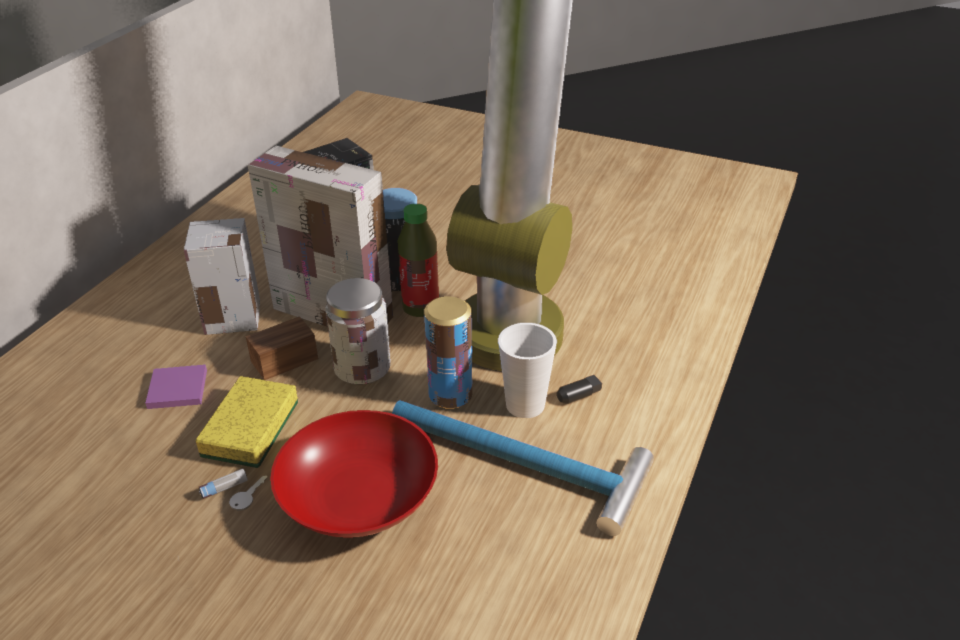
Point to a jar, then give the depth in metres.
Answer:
(358, 331), 1.070 metres

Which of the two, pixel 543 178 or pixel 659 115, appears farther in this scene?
pixel 659 115

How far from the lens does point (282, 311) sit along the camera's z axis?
1.245m

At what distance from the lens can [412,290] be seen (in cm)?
121.0

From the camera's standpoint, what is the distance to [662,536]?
0.939 m

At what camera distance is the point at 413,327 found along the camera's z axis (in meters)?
1.218

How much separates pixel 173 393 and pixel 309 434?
20.7 cm

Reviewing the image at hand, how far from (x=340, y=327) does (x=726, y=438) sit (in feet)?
4.673

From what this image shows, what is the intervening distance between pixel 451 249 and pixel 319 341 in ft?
0.778

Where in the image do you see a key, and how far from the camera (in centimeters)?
(245,497), 98.1 centimeters

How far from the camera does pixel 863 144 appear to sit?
346.4cm

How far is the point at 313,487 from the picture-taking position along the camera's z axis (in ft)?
3.241

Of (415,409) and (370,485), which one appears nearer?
(370,485)

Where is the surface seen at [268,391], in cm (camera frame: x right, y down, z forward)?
(-25.0, 8.5, 107.8)

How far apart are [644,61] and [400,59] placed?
1.171 meters

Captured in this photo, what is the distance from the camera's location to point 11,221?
120.0 centimetres

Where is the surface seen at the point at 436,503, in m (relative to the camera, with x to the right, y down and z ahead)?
(-0.047, 0.197, 0.976)

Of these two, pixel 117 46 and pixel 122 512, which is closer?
pixel 122 512

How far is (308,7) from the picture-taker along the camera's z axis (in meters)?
1.694
